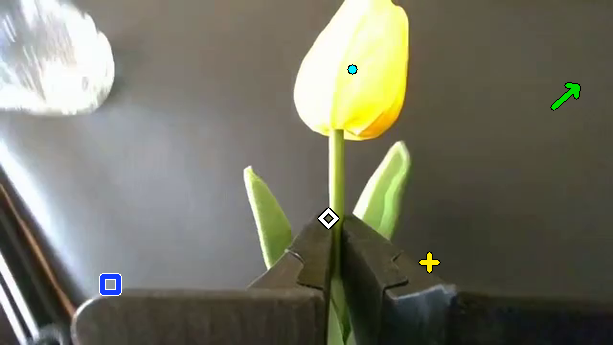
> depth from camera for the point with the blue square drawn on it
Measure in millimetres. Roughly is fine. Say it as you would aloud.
one hundred ninety-eight millimetres
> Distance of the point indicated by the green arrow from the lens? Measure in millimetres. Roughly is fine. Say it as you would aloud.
one hundred twenty-three millimetres
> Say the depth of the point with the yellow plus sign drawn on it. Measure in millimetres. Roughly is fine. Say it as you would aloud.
one hundred thirty-six millimetres
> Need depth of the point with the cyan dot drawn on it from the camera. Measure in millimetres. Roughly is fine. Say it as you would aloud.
eighty-six millimetres
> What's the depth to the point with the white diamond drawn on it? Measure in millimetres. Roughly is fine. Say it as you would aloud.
ninety-seven millimetres
